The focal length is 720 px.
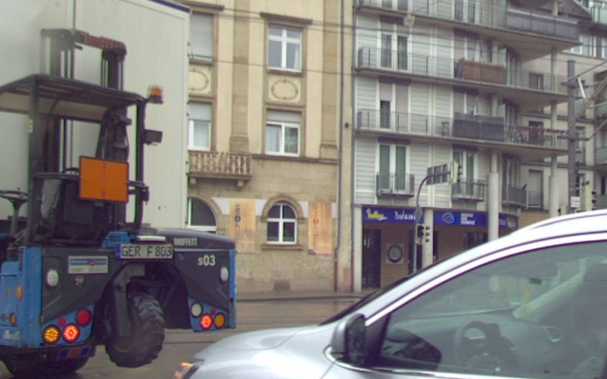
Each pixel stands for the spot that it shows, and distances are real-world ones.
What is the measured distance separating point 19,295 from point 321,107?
2725 cm

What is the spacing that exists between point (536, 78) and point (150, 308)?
39.5 m

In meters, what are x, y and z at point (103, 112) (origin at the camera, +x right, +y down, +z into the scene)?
(-1.60, -0.60, 5.96)

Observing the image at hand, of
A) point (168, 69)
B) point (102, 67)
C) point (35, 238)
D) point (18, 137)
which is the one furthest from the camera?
point (168, 69)

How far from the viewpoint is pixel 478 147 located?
114 ft

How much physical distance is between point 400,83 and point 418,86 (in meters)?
1.06

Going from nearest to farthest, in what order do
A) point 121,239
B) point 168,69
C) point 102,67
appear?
1. point 121,239
2. point 102,67
3. point 168,69

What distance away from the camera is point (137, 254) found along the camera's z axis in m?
5.48

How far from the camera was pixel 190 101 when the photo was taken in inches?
290

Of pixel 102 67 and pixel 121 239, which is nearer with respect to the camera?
pixel 121 239

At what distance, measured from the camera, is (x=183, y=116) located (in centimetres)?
738

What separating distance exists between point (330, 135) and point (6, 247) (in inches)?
1036

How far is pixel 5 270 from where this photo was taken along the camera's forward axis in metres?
5.05

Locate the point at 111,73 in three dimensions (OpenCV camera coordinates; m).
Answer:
(-1.73, -1.02, 6.70)

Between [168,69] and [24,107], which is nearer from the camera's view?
[24,107]

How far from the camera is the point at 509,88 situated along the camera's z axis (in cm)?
3476

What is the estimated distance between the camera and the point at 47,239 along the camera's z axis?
16.7ft

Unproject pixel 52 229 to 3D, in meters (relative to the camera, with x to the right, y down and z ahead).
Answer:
(-1.70, 0.27, 5.03)

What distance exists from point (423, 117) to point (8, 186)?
95.0 ft

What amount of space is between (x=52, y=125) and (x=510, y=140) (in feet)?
108

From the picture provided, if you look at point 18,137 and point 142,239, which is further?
point 18,137

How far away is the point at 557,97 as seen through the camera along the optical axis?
35.9m

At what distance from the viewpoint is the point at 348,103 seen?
32.1 m
